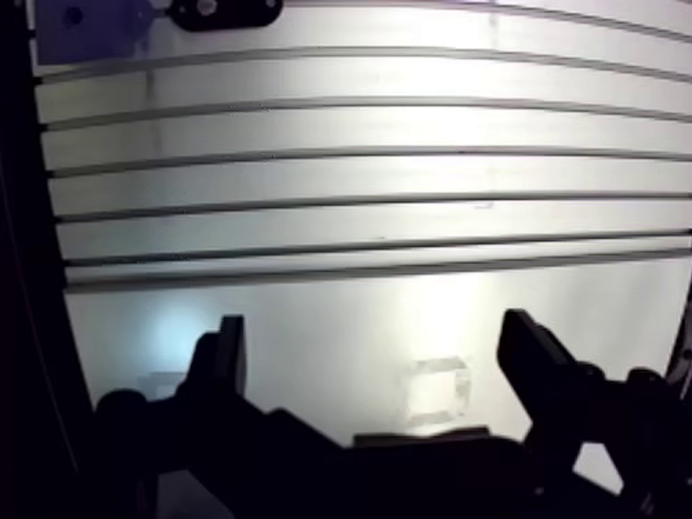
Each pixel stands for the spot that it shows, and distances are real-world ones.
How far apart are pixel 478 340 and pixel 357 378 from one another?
151 mm

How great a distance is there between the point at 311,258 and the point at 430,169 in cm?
15.5

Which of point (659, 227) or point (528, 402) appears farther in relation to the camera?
point (659, 227)

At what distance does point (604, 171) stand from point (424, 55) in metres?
0.25

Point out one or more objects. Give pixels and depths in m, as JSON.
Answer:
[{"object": "blue cubic block", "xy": [93, 28], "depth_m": 0.378}, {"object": "slotted aluminium table", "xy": [390, 180], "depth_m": 0.536}]

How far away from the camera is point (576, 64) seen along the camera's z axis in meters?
0.52

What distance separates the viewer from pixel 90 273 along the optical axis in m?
0.53

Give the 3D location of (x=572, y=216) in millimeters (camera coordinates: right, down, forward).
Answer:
(266, -50, 578)

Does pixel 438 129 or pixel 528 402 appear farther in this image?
pixel 438 129

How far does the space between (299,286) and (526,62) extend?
341mm

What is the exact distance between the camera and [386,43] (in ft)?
1.59

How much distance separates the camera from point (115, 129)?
1.568 ft

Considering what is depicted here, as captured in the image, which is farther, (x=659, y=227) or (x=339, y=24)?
(x=659, y=227)

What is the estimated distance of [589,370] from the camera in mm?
133

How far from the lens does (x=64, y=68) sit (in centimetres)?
44.7

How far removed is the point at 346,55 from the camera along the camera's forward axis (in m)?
0.49

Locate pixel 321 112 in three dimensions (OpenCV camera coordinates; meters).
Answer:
(-0.022, -0.143, 0.502)

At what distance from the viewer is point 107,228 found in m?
0.51
